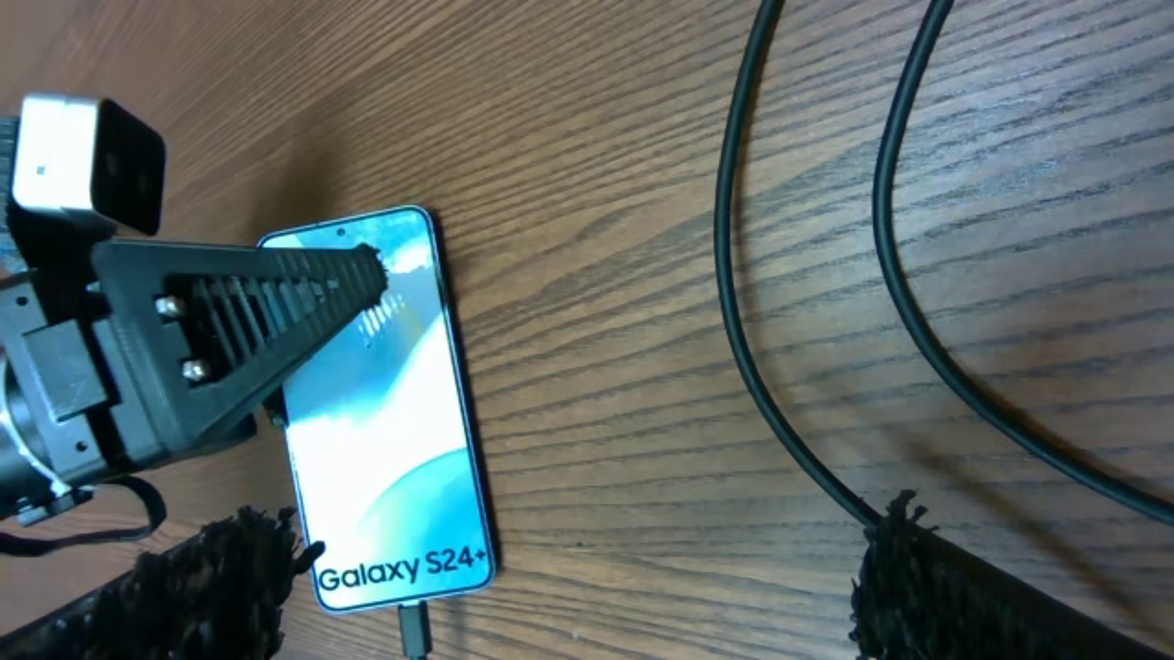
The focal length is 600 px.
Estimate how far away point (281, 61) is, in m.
0.300
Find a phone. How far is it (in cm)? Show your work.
Location: (380, 439)
Opposite edges: (344, 220), (408, 600)
Apparent size = √((408 − 344)² + (600 − 220)²) = 385 px
Physical size ≈ 16.0 cm
Depth = focal length × physical size ÷ apparent size = 600 × 16.0 ÷ 385 = 24.9 cm
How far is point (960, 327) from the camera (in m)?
0.151
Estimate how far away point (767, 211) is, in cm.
17.5
